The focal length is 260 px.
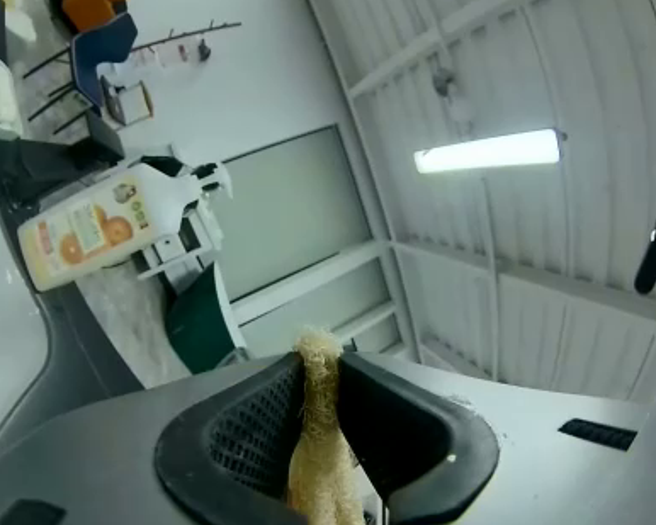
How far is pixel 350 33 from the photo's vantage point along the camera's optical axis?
2243mm

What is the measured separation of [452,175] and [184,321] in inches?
109.95

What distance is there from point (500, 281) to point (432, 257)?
0.86 meters

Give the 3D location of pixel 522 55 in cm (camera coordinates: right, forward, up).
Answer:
(126.0, 108.1, 125.1)

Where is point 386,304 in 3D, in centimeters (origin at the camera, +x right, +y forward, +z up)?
(87.7, 384.3, -64.6)

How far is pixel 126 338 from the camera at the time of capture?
1.47 meters

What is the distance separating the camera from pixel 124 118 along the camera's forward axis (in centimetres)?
163.0

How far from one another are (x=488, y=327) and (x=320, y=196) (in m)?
2.51

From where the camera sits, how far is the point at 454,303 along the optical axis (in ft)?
10.05

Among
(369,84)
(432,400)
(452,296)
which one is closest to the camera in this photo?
(432,400)

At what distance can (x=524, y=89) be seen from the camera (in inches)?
47.82

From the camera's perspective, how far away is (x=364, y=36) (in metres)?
2.12

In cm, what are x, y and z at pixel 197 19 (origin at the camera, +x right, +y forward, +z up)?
(-141.1, 184.8, 260.0)

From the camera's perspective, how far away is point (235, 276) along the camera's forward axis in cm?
297.5

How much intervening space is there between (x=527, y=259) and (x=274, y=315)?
9.145ft

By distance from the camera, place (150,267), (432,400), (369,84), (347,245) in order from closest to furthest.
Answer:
(432,400) < (150,267) < (369,84) < (347,245)

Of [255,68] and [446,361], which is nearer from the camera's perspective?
[255,68]

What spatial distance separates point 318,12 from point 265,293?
3.48 m

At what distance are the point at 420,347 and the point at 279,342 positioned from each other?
2.21 m

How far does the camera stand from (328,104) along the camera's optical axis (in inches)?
109.45

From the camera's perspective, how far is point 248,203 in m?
2.79

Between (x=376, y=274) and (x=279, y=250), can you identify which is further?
(x=376, y=274)

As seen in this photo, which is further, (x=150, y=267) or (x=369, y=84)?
(x=369, y=84)
